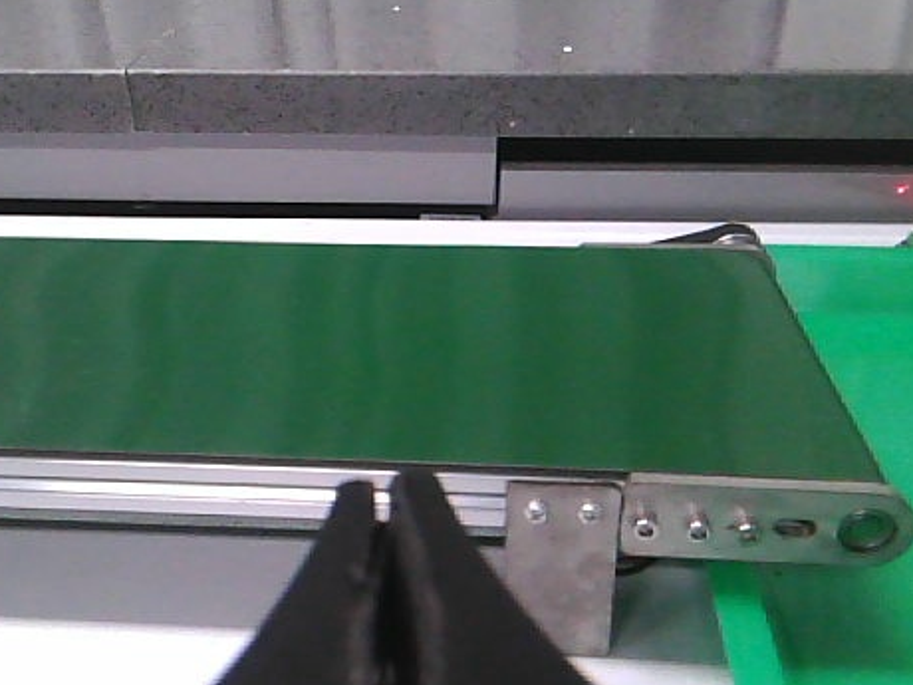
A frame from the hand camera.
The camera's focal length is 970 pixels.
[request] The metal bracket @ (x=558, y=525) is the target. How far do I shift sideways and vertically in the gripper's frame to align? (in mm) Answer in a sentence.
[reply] To center the metal bracket @ (x=558, y=525) on the tool axis, the gripper moves 49 mm right and 92 mm down.
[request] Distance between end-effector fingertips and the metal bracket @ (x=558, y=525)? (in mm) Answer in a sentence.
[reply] From the end effector fingertips to the metal bracket @ (x=558, y=525) it is 174 mm.
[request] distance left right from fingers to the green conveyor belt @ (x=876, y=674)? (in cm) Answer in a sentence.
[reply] The left/right displacement of the green conveyor belt @ (x=876, y=674) relative to the tool tip is 14.5 cm right.
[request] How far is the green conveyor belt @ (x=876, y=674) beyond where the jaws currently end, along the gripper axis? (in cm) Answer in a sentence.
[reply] The approach-axis offset between the TCP and the green conveyor belt @ (x=876, y=674) is 13.1 cm.
